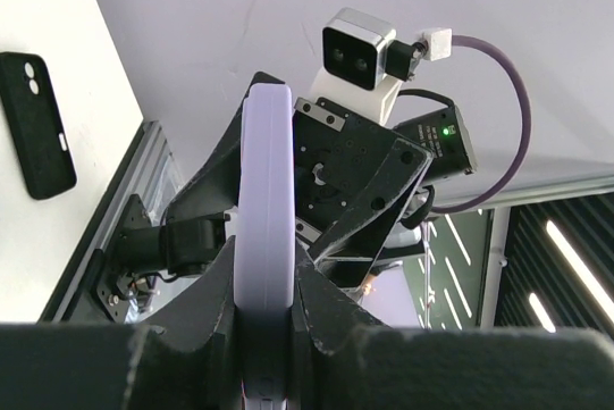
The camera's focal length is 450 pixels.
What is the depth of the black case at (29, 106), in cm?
45.6
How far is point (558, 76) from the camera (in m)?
0.756
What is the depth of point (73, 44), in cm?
57.2
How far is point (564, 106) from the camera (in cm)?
79.0
